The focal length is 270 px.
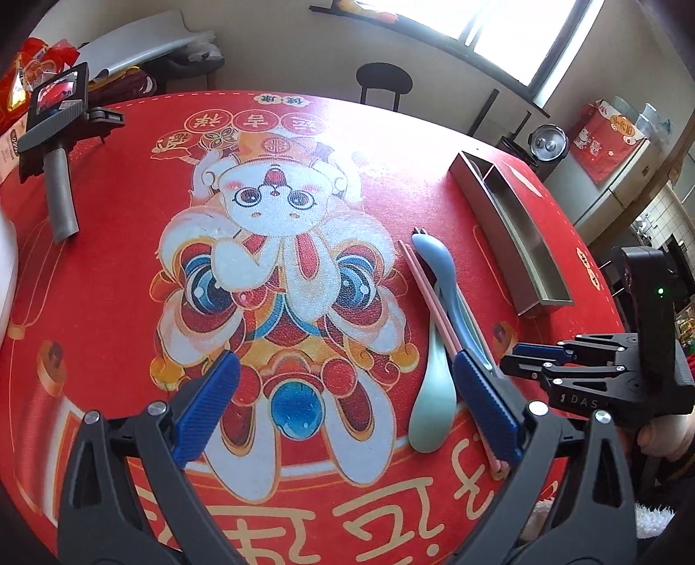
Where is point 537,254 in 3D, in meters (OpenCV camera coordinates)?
(0.275, -0.035, 0.315)

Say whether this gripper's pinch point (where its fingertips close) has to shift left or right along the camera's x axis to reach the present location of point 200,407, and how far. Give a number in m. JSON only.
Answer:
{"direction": "left", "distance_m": 0.048}

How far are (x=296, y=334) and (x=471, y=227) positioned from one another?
0.27 metres

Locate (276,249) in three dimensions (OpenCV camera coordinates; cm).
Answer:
(-6.0, -2.5, 21.9)

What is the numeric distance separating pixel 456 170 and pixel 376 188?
0.17 metres

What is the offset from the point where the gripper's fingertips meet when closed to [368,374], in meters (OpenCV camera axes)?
(0.015, 0.034, 0.053)

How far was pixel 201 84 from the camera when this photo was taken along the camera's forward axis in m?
0.75

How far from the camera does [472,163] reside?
37.7 cm

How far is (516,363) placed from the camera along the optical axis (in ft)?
0.63

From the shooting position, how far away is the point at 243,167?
0.27 metres

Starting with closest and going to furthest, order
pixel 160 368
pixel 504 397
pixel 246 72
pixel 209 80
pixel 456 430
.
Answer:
pixel 504 397, pixel 160 368, pixel 456 430, pixel 209 80, pixel 246 72

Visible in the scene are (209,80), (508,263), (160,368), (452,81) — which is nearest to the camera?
(160,368)

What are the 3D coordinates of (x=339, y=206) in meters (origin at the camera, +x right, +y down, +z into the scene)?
(-0.008, -0.075, 0.270)

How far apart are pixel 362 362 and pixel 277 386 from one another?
63 mm

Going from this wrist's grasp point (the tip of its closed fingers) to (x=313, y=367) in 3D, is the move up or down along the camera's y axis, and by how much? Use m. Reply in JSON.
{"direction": "down", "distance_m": 0.026}

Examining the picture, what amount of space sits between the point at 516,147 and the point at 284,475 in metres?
1.69

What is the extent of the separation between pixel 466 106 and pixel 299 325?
5.087 feet

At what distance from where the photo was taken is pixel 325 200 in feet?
0.88

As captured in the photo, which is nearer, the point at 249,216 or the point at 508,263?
the point at 249,216

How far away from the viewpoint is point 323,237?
24.1 centimetres

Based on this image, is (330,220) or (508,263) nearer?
(330,220)

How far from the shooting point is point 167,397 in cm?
13.2

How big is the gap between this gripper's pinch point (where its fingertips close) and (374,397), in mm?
69

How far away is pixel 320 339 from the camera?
0.619 feet

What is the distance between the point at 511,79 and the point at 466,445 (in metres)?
1.91

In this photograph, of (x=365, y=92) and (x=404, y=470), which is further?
(x=365, y=92)

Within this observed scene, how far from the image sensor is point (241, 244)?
0.695ft
